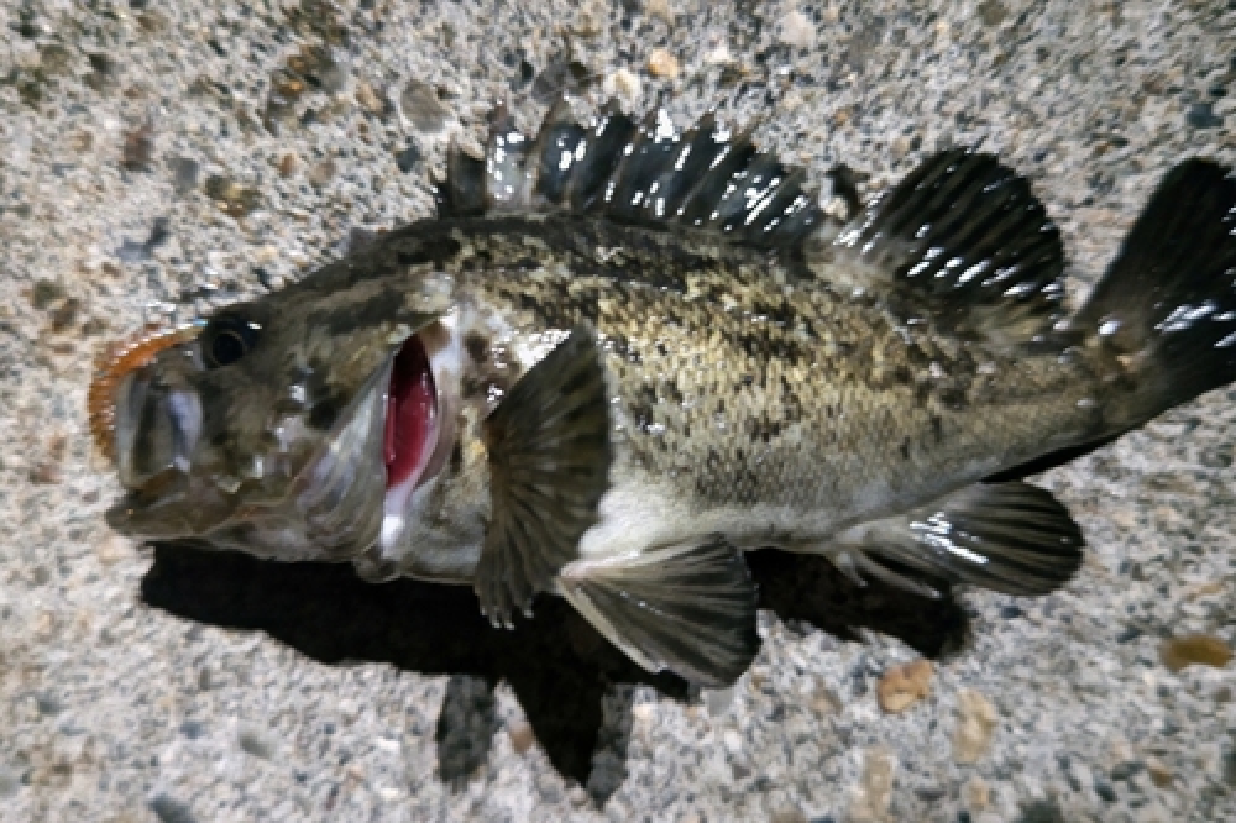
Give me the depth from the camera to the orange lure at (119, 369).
The camera is 26.7 cm from the orange lure at (119, 369).

